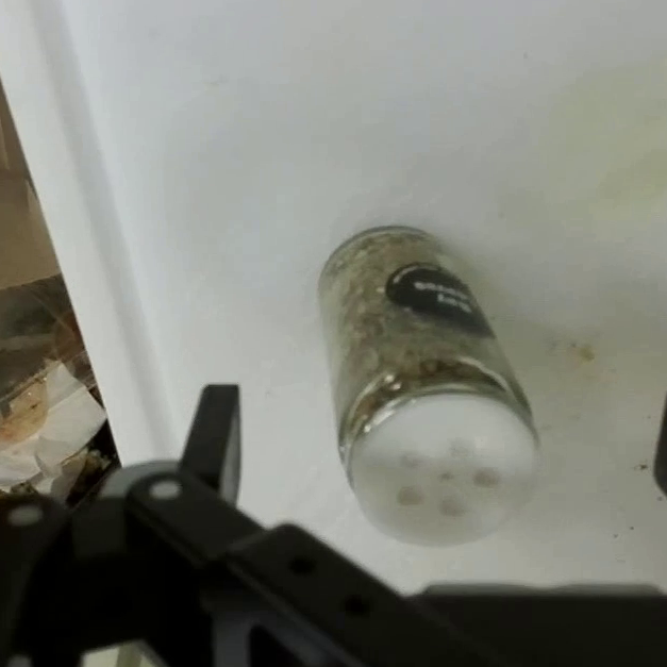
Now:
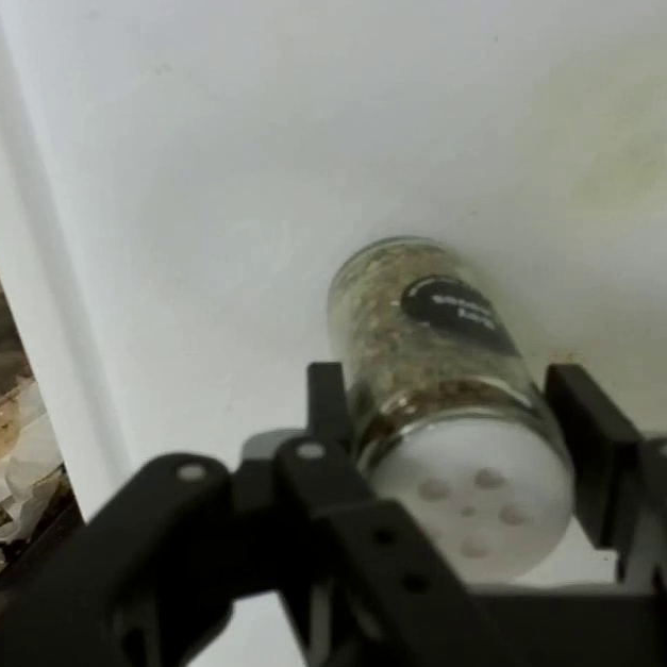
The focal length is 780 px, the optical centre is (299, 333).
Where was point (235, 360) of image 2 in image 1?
[275, 348]
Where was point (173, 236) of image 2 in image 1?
[222, 234]
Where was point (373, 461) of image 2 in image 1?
moved
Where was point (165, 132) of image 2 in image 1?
[218, 139]
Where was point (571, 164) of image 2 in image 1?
[592, 170]
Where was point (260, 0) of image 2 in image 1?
[309, 19]
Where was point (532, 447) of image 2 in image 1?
moved
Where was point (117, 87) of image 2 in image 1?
[175, 98]
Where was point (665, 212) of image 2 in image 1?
out of view
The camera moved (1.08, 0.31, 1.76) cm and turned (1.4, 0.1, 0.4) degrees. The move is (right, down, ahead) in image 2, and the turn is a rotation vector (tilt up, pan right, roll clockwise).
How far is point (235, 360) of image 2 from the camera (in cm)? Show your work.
Match in image 1: (275, 348)
Lens distortion: small
With the camera's turn undone = (275, 348) rotated by (-1.4, -0.1, -0.4) degrees = (274, 367)
Parallax in x = 274 − 235 = 39 px
Pixels from centre = 274 − 299 = -25 px
Depth = (focal length × move right − pixels from centre × move ahead) ÷ parallax = (780 × 1.08 − (-25) × 1.76) ÷ 39 = (842.4 − (-44)) ÷ 39 = 886.4 ÷ 39 = 22.7 cm
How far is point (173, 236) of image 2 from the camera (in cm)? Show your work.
Match in image 1: (222, 234)
Lens distortion: small
With the camera's turn undone = (222, 234) rotated by (-1.4, -0.1, -0.4) degrees = (220, 254)
Parallax in x = 220 − 173 = 47 px
Pixels from centre = 220 − 299 = -79 px
Depth = (focal length × move right − pixels from centre × move ahead) ÷ parallax = (780 × 1.08 − (-79) × 1.76) ÷ 47 = (842.4 − (-139.04)) ÷ 47 = 981.44 ÷ 47 = 20.9 cm
